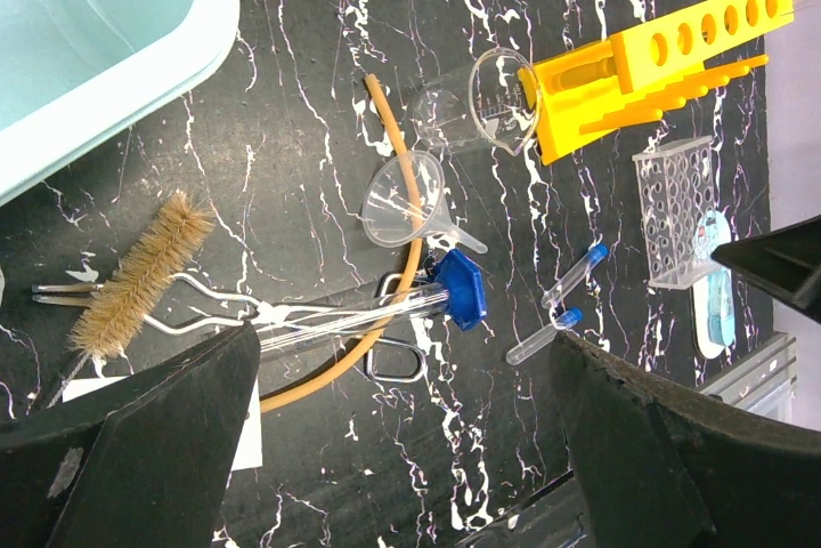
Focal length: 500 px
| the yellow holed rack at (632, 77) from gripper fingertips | 26.8 cm. |
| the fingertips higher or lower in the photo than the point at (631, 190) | Lower. |
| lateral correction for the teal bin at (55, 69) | Left. |
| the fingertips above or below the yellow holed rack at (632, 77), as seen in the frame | Below. |
